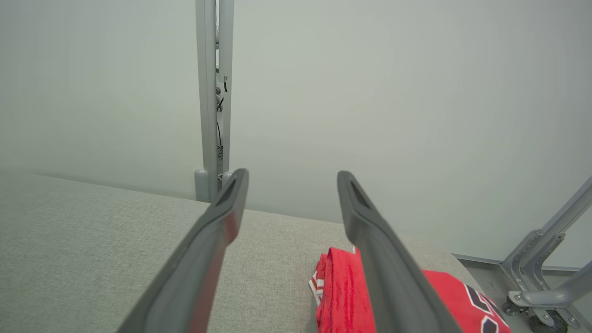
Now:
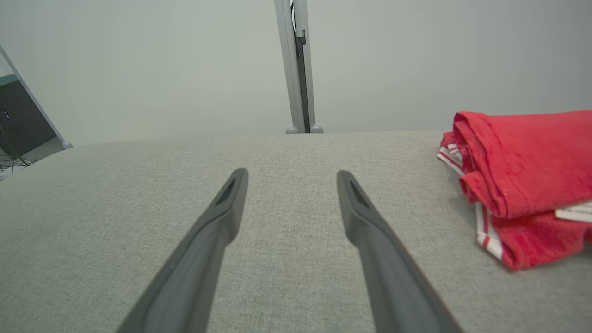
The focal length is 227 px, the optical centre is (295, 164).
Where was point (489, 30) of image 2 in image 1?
[397, 123]
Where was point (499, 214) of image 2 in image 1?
out of view
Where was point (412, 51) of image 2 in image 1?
[330, 125]
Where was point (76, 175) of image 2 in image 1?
out of view
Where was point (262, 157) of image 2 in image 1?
[113, 251]
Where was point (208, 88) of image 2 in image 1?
[104, 108]
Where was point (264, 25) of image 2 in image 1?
[181, 60]
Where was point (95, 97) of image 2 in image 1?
out of view
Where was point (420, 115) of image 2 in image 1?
[331, 182]
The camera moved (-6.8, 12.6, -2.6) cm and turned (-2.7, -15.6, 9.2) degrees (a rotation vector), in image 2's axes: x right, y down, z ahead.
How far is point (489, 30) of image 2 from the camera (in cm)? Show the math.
Same point in image 1: (397, 123)
Lens distortion: too large to triangulate
Depth ~ 49.1 cm
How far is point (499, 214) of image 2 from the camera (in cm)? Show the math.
Same point in image 1: out of view, so can't triangulate
Depth ~ 15.7 cm
